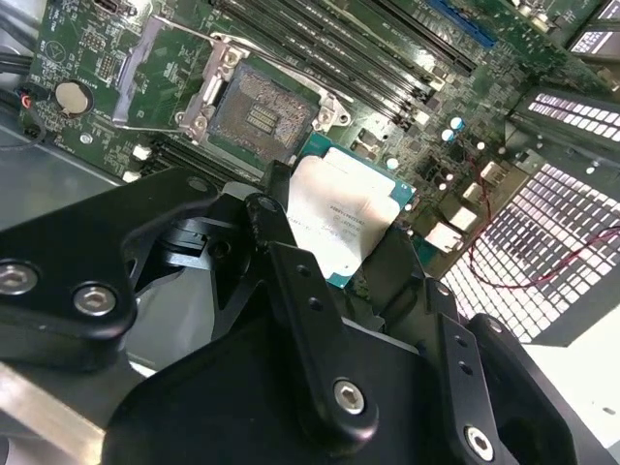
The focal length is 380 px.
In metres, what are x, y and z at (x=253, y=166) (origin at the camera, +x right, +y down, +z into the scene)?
(-0.040, -0.046, 0.275)

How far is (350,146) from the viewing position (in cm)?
27.1

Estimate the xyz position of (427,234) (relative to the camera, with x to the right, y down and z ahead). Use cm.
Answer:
(8.5, 0.3, 27.3)

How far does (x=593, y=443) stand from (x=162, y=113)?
0.27 m

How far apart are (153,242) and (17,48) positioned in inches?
10.12

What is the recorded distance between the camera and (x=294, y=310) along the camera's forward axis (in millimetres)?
74

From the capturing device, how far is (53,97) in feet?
0.83

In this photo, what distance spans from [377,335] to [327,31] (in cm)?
20.6

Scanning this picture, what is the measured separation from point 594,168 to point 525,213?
0.04 metres

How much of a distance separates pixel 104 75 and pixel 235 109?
0.09m

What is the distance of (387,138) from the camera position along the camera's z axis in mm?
268

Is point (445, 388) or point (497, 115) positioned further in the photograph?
point (497, 115)

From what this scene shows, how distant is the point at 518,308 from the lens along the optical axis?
20.4cm

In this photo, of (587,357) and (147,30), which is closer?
(147,30)

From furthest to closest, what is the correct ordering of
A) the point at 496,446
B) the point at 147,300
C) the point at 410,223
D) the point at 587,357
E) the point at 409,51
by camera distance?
the point at 587,357 > the point at 410,223 > the point at 409,51 > the point at 147,300 > the point at 496,446

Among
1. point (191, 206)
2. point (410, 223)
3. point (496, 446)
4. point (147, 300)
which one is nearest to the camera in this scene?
point (496, 446)

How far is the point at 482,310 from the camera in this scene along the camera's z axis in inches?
8.96

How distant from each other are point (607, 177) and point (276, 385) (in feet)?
0.69

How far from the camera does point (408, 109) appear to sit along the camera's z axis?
0.26 meters

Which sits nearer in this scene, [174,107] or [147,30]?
[147,30]

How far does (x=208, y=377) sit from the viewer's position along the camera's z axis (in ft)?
0.21

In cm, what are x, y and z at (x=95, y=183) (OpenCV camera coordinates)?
(-14.8, -3.3, 26.5)

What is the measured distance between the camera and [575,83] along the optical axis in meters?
0.20
